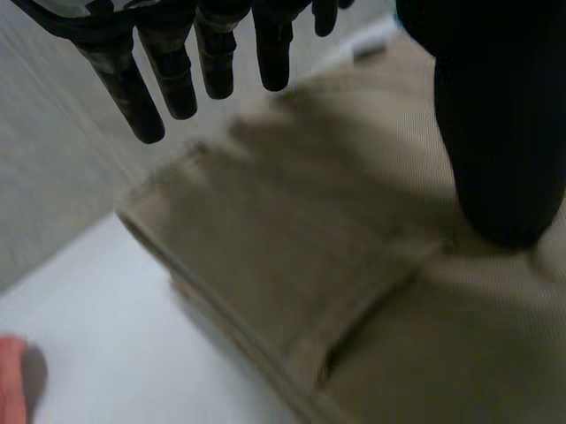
Operator: i need the depth for the surface at [209, 133]
(Unit: inches)
Robot: It's roughly 25.3 in from the lens.
Operator: Tell me the distance from the camera to the surface at [109, 226]. (Unit: inches)
Robot: Maybe 19.8 in.
Operator: What's the distance to the surface at [112, 230] from the camera position? (Unit: inches)
Robot: The camera is 18.9 in from the surface at [112, 230].
Operator: Please determine how far apart the surface at [7, 319] and the surface at [95, 377] are. (Unit: inches)
Robot: 10.4 in or so.
Operator: how far away is the surface at [73, 94] from the surface at [109, 226]
(Unit: inches)
Robot: Approximately 8.1 in.
Operator: Which is farther away in this picture, the surface at [7, 319] or the surface at [106, 128]?
Robot: It would be the surface at [106, 128].
Operator: Find the depth of the surface at [95, 377]. (Unit: inches)
Robot: 8.6 in, roughly.
Operator: Find the distance between the surface at [73, 94] and the camera. (Unit: inches)
Robot: Somewhere near 20.1 in.
